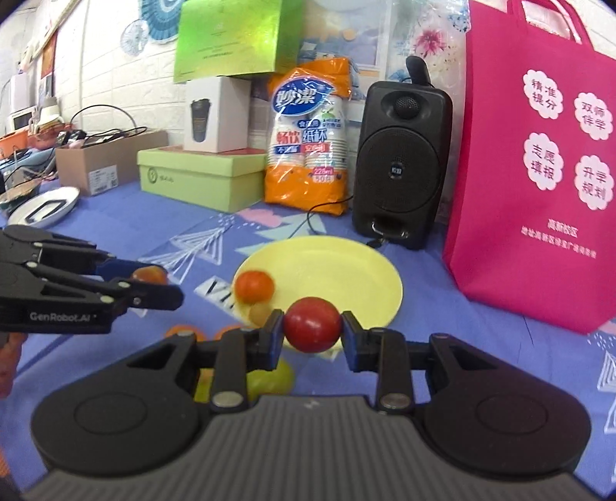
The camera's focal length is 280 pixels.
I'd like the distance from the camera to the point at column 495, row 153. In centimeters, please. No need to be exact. ~26cm.
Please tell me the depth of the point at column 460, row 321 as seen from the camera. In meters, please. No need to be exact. ~0.27m.
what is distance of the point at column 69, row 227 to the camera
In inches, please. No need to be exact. ~16in.
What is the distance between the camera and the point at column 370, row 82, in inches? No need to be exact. ~17in.
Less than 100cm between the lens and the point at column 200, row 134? Yes.
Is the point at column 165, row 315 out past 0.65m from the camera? No.
